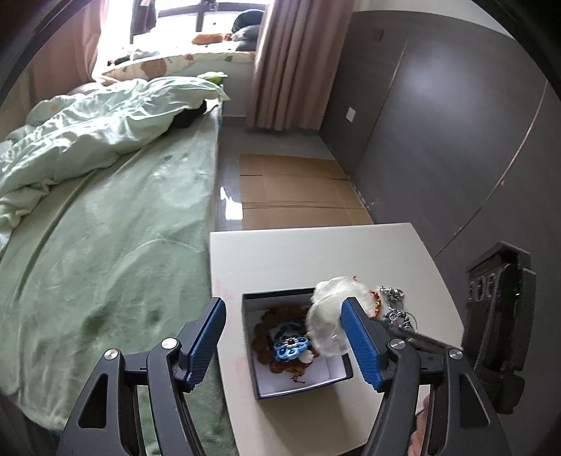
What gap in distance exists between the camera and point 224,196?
1022mm

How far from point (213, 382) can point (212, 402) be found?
26mm

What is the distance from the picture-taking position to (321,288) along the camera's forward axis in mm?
190

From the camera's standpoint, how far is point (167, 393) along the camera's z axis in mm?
48

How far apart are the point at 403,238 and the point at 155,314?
46.5cm

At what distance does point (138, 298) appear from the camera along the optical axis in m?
0.243

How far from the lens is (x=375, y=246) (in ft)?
1.248

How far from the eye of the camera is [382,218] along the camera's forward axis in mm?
1013

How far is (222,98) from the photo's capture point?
0.642m

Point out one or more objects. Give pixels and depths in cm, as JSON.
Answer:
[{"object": "grey wall", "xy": [438, 122], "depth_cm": 57.9}, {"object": "green sheet", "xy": [116, 239], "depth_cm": 29.0}, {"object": "blue flower ornament", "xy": [290, 345], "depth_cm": 22.0}, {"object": "white table", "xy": [280, 259], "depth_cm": 32.9}, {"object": "dark open box", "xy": [346, 369], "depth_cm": 19.4}]

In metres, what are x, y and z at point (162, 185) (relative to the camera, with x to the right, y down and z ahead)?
(-0.248, -0.121, 0.387)

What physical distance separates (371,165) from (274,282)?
1025 mm

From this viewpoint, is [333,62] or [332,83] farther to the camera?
[332,83]

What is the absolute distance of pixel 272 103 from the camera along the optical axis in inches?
50.30

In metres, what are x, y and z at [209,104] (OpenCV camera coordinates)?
(-0.286, -0.553, 0.694)

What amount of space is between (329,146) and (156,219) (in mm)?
1470

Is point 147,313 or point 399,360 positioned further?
point 147,313

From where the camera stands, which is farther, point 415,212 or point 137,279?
point 415,212
